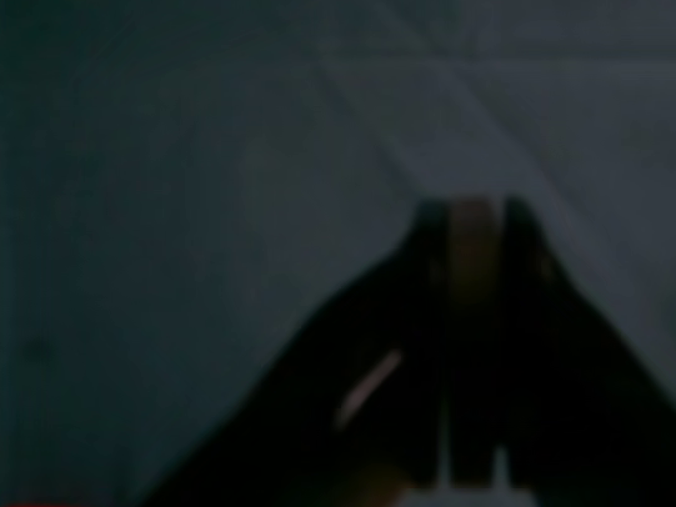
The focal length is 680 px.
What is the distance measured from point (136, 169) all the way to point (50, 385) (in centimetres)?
6.7

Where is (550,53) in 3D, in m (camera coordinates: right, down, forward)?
(0.070, -0.066, 0.219)

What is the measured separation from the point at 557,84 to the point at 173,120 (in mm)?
121

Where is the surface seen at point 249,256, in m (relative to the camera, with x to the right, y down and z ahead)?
(-0.025, 0.001, 0.214)

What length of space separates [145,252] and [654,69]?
17.2 cm

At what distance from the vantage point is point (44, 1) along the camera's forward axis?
23.2 centimetres

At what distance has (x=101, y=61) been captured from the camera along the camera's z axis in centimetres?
22.7

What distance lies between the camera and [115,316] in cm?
21.4

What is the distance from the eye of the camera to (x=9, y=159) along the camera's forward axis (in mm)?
224

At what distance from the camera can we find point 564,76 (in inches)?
8.58

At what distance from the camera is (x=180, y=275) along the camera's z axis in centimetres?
21.5

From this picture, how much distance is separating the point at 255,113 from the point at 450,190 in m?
0.064

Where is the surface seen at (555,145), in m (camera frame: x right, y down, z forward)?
(0.071, -0.035, 0.214)

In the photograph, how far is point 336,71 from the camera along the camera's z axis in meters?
0.223

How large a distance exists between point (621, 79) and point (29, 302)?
0.195 metres

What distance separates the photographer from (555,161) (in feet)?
0.700

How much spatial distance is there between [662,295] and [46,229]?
18.8 centimetres

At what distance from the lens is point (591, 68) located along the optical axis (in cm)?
21.8
